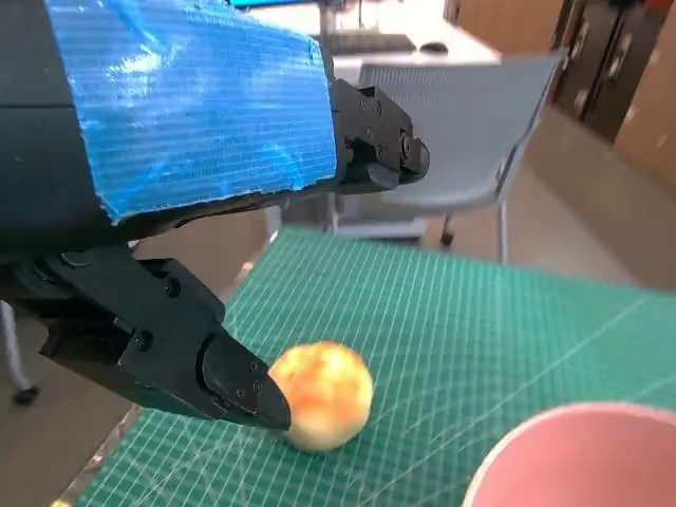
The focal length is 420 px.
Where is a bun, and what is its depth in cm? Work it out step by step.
Position in the image: (324, 394)
Edges: (313, 343), (337, 448)
Size in pixels = √((337 − 313)² + (448 − 343)²) = 108 px
True size ≈ 7.4 cm
Depth = focal length × true size / size in pixels = 420 × 7.4 / 108 = 28.8 cm
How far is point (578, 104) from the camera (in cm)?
279.2
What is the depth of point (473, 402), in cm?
32.0
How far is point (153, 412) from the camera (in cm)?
31.1
